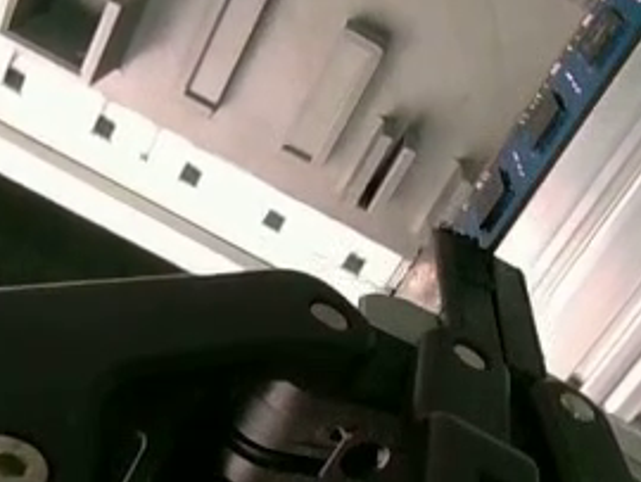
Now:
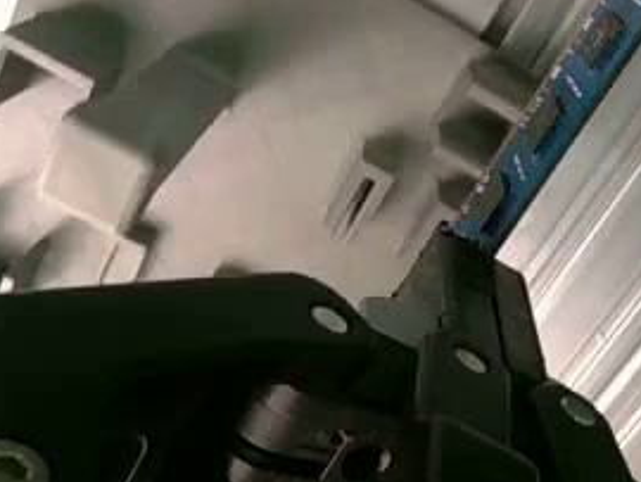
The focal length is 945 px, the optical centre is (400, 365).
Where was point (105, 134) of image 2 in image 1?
out of view
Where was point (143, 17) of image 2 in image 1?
out of view
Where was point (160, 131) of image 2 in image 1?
out of view
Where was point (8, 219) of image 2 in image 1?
out of view
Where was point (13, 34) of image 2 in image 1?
out of view
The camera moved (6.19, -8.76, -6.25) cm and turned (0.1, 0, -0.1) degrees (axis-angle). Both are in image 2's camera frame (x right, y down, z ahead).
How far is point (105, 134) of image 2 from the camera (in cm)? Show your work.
Same point in image 1: out of view, so can't triangulate
Estimated depth ≈ 25.9 cm
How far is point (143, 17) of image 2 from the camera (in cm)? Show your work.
Same point in image 1: out of view, so can't triangulate
Estimated depth ≈ 37.4 cm
